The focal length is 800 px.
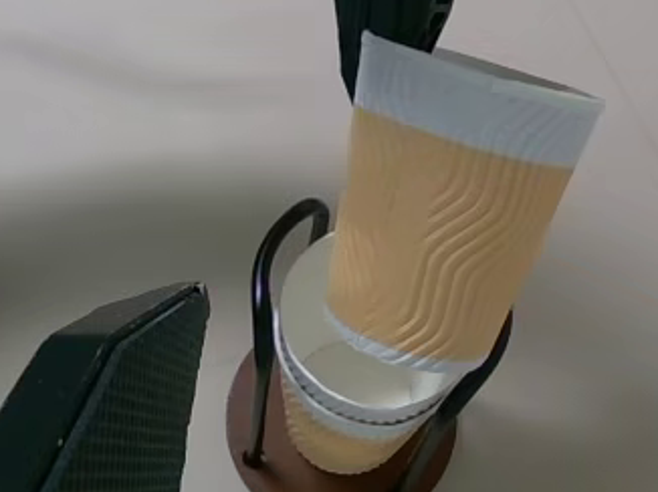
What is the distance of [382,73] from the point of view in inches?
8.22

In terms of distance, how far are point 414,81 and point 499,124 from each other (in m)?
0.024

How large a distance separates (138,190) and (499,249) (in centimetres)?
25.2

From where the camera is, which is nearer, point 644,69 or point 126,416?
point 126,416

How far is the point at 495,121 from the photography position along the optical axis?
197mm

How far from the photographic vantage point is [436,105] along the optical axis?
20.0 cm

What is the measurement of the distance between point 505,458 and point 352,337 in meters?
0.150

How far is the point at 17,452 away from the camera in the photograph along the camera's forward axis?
66mm

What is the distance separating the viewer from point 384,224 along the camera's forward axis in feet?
0.738

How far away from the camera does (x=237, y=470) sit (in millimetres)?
349

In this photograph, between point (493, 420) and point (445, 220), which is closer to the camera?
point (445, 220)

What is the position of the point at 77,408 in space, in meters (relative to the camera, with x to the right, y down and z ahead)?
(-0.021, 0.014, 0.070)

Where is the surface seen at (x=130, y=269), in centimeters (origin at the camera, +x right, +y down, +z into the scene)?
(-9.6, 1.1, 39.9)

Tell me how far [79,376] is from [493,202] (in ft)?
0.503

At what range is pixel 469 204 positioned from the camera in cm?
21.1

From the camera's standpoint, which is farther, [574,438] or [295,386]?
[574,438]

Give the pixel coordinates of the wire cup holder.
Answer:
[340,480]

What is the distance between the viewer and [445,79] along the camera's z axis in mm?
196

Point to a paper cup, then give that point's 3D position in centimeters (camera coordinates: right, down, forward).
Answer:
(449,222), at (3.3, -0.6, 21.5)
